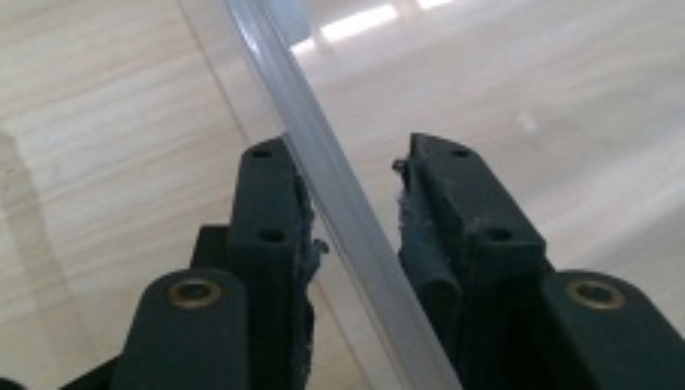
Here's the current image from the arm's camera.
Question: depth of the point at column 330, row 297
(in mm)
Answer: 176

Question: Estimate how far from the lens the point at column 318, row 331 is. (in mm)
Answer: 174

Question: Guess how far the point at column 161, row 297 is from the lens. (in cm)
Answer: 7.2

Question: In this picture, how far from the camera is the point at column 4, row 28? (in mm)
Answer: 186

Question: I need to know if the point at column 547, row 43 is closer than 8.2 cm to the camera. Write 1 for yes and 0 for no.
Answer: 0

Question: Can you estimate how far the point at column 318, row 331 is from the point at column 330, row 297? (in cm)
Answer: 0.9

